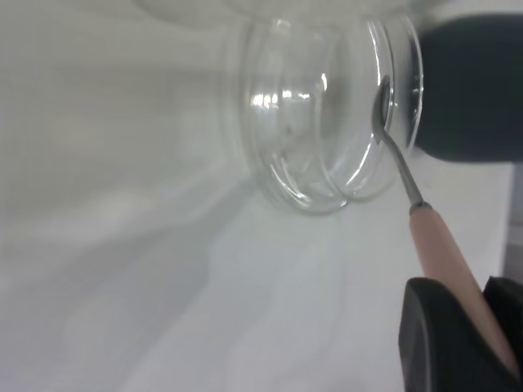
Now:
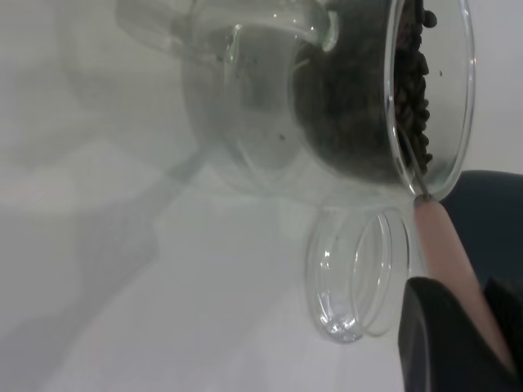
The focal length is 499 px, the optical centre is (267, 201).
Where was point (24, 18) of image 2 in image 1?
out of view
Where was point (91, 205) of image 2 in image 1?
out of view
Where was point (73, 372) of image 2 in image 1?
out of view
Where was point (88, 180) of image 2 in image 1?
out of view
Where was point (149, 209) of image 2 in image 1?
out of view
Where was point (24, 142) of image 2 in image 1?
out of view
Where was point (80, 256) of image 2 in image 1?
out of view
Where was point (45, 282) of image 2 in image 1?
out of view
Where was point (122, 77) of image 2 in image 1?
out of view
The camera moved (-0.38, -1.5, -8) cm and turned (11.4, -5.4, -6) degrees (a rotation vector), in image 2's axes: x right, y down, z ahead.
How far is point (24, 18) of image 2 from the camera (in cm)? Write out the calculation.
Same point in image 1: out of view, so can't triangulate
Depth by eye ≈ 15.1 cm
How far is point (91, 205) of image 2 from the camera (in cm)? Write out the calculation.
Same point in image 1: out of view, so can't triangulate
Depth by eye ≈ 17.2 cm
